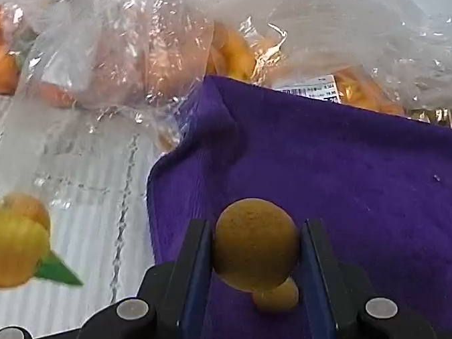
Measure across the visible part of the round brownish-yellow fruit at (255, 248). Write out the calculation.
Real span ≈ 2.7 cm
Opposite edges: (255, 199), (255, 291)
Apparent span = 291 − 199 = 92 px
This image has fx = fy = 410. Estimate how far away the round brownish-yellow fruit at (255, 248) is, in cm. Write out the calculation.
Distance = focal length × real span / apparent span = 410 × 2.7 / 92 = 12.0 cm
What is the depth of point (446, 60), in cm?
37.0
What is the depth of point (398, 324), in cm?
7.2
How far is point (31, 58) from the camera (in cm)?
26.4
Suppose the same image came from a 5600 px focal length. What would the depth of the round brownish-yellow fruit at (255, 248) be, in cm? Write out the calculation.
Distance = focal length × real span / apparent span = 5600 × 2.7 / 92 = 164.3 cm
